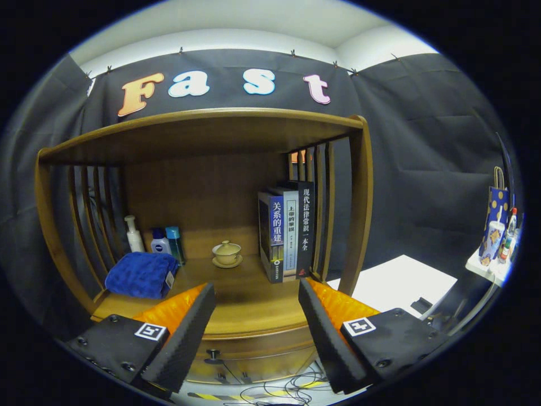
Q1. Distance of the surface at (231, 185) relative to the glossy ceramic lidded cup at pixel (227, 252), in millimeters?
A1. 234

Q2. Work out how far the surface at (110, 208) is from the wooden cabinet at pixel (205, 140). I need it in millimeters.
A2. 363

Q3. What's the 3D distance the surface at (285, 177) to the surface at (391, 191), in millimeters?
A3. 812

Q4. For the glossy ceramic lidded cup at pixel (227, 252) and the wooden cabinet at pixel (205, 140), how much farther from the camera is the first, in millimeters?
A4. 175

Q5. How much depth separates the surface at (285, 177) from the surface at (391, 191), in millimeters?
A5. 378

